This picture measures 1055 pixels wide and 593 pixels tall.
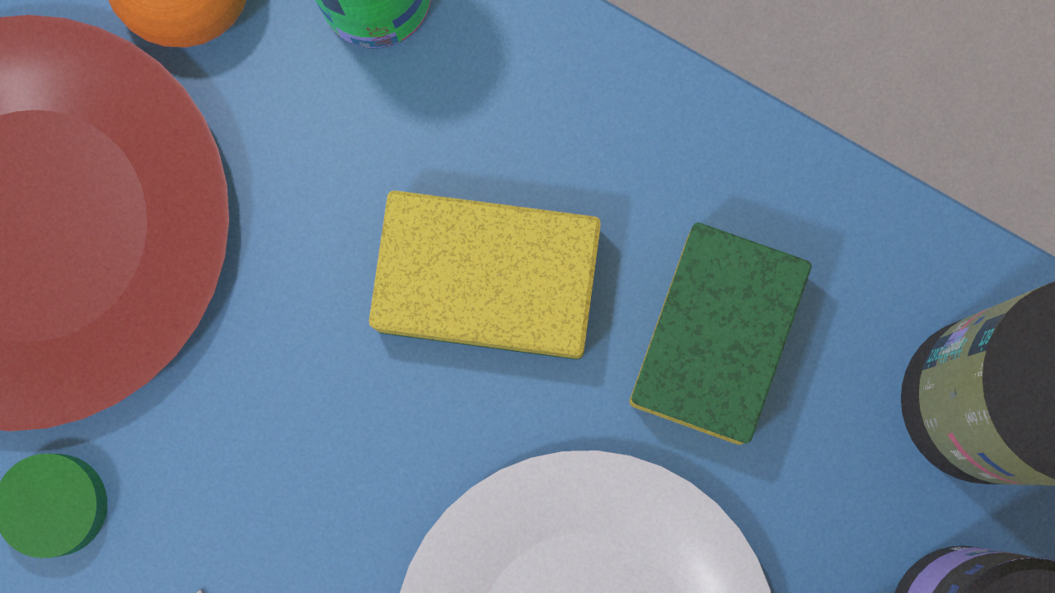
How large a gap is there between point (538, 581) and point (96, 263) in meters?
0.25

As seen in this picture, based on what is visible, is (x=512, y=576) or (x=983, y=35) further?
(x=983, y=35)

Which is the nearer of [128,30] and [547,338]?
[547,338]

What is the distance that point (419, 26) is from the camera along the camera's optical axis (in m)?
0.77

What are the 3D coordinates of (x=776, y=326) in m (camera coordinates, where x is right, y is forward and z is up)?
(0.109, 0.714, -0.013)

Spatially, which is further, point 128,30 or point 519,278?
point 128,30

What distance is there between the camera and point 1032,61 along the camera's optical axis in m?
1.59

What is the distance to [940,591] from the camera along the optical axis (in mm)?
652

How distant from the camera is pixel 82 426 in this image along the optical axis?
0.75 metres

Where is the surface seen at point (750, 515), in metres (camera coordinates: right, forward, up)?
(0.101, 0.740, -0.100)

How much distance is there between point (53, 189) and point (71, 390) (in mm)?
97

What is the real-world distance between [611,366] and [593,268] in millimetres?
52

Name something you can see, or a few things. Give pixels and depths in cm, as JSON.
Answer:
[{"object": "cap", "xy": [51, 505], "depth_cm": 73.2}]

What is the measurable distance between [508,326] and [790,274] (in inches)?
4.98

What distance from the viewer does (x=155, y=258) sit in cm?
75.4

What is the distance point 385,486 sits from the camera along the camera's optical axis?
2.448ft

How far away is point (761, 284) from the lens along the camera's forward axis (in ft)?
2.35

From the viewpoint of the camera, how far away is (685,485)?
28.65 inches
